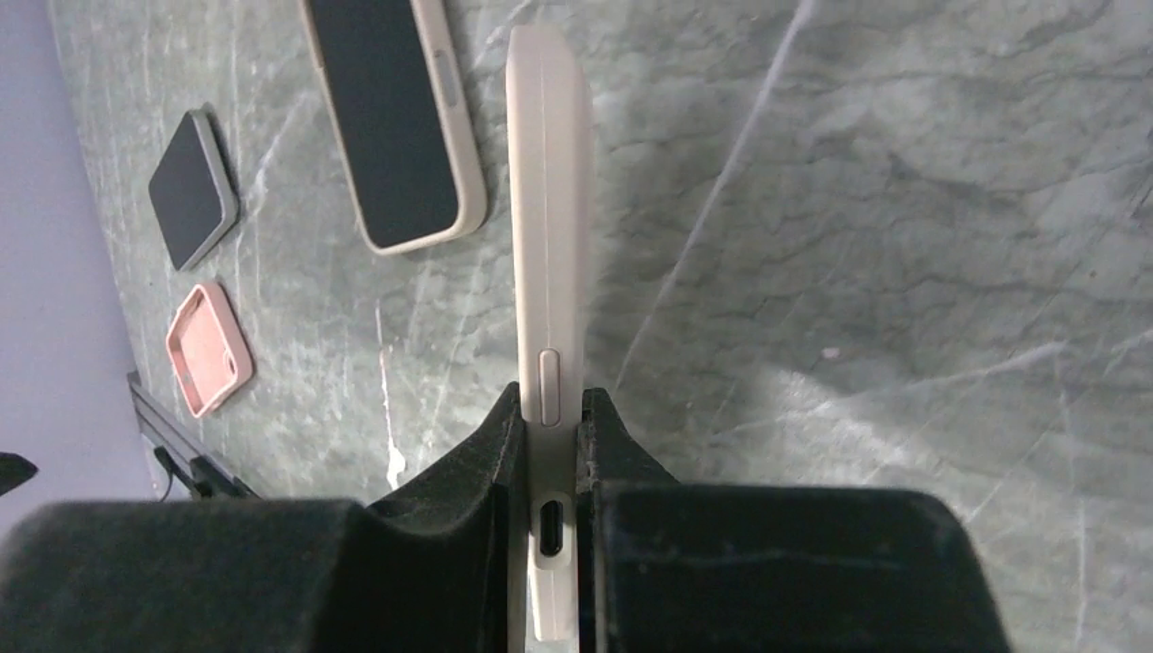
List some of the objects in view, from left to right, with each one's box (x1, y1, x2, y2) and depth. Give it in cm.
1. dark gray square device: [148, 109, 238, 271], 38.1 cm
2. pink plastic case: [166, 282, 253, 418], 46.0 cm
3. black smartphone: [302, 0, 487, 254], 21.8 cm

